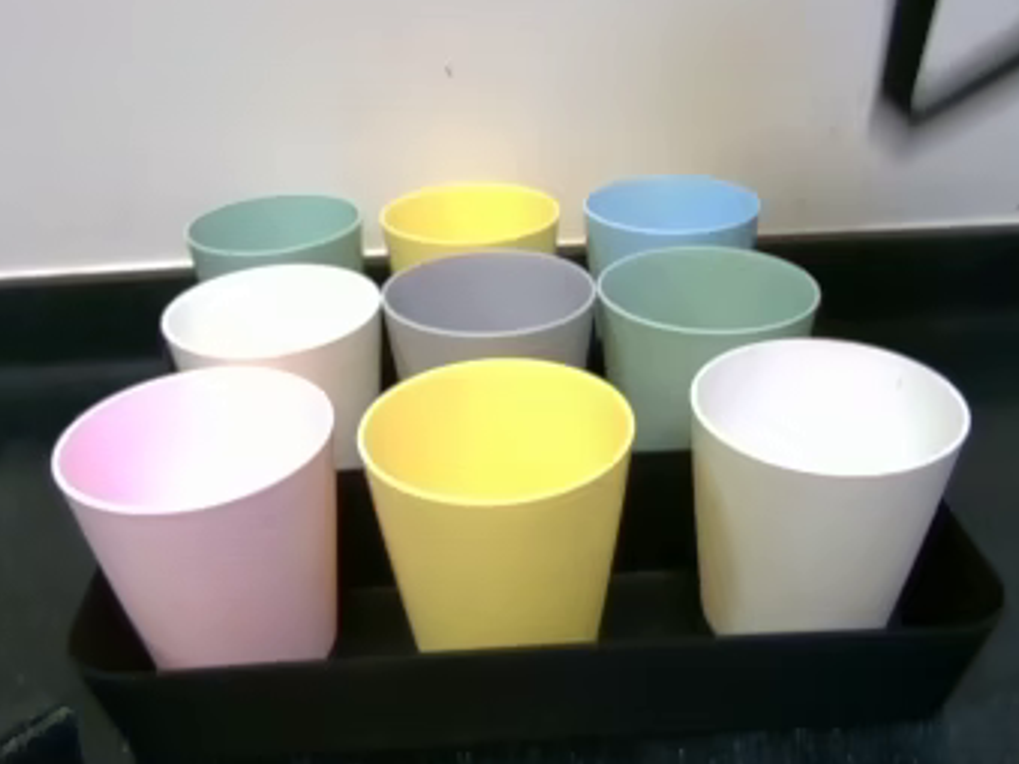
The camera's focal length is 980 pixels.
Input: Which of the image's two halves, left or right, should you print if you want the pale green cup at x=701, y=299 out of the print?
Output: left
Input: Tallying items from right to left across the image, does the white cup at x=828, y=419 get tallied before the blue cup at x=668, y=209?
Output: yes
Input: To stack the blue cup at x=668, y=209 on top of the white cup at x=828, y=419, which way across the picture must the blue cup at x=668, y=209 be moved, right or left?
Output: right
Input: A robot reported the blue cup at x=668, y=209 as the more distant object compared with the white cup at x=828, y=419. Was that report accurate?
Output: yes
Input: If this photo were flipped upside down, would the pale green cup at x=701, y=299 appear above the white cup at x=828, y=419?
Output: no
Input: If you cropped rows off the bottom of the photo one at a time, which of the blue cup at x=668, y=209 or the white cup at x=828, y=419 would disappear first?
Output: the white cup
